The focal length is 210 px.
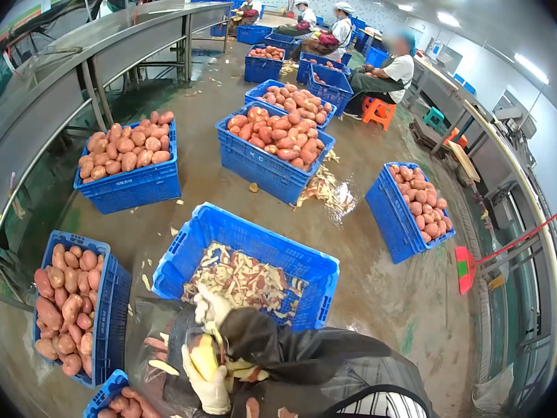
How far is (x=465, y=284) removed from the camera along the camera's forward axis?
3.490ft

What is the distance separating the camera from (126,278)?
746 mm

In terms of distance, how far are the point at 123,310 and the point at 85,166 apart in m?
0.682

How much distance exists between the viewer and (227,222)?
0.818m

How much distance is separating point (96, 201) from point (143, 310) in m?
0.746

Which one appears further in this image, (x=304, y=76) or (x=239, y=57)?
(x=239, y=57)

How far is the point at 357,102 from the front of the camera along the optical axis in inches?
71.98

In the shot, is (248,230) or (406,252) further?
(406,252)

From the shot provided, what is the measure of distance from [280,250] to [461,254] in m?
1.575

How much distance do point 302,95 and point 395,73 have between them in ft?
3.486

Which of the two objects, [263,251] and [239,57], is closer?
[263,251]

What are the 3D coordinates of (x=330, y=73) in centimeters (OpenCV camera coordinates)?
(58.6, -151.0, 198.3)

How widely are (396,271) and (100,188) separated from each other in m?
1.676

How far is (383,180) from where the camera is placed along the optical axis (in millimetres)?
1169

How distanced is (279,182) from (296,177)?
0.120 metres

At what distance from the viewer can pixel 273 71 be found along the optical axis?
1.790 meters

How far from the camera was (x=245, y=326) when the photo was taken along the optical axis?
398 mm

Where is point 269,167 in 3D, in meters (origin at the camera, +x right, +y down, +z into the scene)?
(-0.043, -0.207, 1.045)

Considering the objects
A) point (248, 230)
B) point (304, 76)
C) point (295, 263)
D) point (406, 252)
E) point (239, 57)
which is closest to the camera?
point (248, 230)

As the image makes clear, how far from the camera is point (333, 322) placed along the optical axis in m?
0.901

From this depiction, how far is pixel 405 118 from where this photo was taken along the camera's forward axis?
2361 mm

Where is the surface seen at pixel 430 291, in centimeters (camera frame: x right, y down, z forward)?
(100.2, 54.6, 106.9)

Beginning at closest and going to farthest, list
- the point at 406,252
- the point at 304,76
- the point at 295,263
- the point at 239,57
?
the point at 295,263 < the point at 406,252 < the point at 304,76 < the point at 239,57
